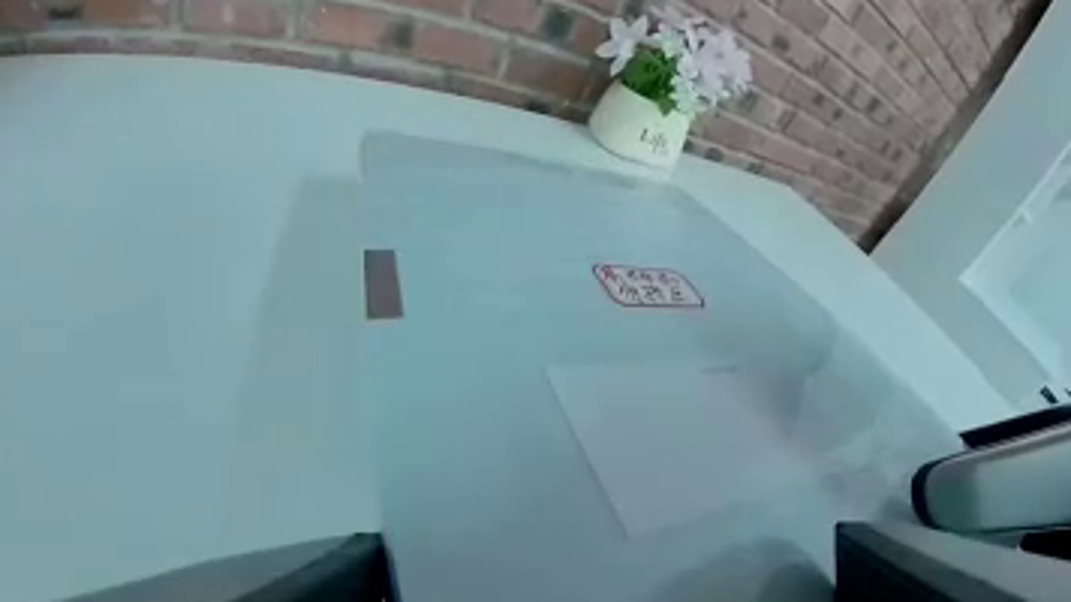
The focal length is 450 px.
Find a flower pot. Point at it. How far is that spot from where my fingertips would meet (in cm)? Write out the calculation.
Where the fingertips would meet: pixel (635, 526), depth ≈ 11.0 cm
Flower pot: pixel (630, 121), depth ≈ 51.6 cm
Ahead = object depth − fingertip depth = 51.6 − 11.0 = 40.6 cm
Right of the fingertips ≈ 2.3 cm
Down from the fingertips ≈ -28.8 cm
Distance = √(ahead² + right² + down²) = √(40.6² + 2.3² + (-28.8)²) = 49.8 cm
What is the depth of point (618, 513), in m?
0.084
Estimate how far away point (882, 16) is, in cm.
66.6
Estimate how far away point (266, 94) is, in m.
0.326
